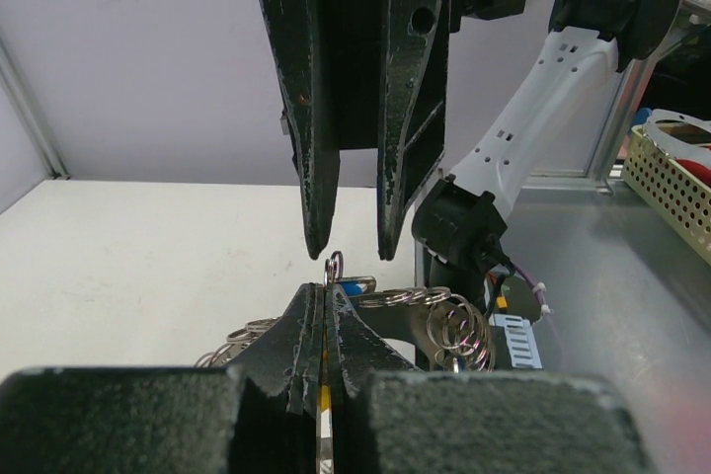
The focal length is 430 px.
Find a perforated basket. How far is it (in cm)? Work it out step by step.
Location: (697, 212)
Opposite edges: (672, 226), (709, 187)
Size in pixels = √((709 - 672)² + (226 - 187)²) = 54 px
Real size ≈ 7.1 cm
Distance = focal length × real size / size in pixels = 430 × 7.1 / 54 = 56.5 cm
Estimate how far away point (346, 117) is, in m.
0.193
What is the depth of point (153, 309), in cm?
52.2
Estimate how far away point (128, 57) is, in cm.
69.5
